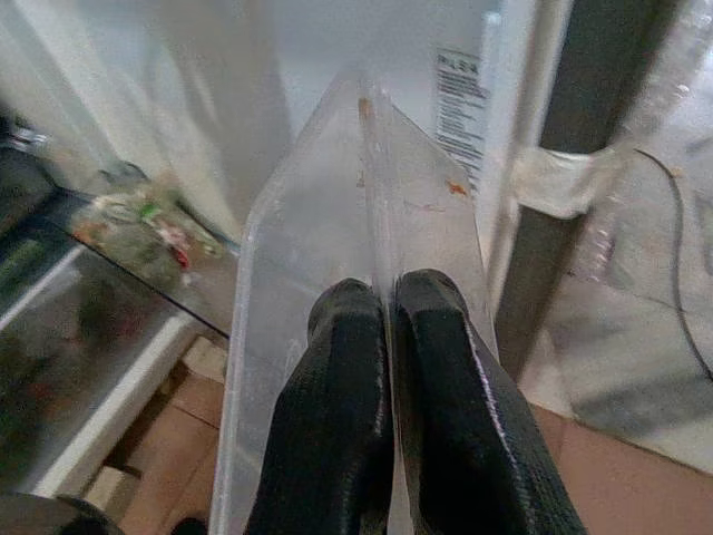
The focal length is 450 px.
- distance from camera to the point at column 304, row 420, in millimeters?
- Its depth is about 60 mm.
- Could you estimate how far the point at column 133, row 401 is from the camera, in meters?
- About 0.822 m from the camera.
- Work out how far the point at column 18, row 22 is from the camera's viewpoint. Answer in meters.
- 0.439 m from the camera.
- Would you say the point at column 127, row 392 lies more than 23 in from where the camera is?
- yep
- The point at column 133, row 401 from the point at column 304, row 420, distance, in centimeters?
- They're about 89.3 cm apart.
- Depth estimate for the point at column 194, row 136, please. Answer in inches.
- I'd say 16.6 in.
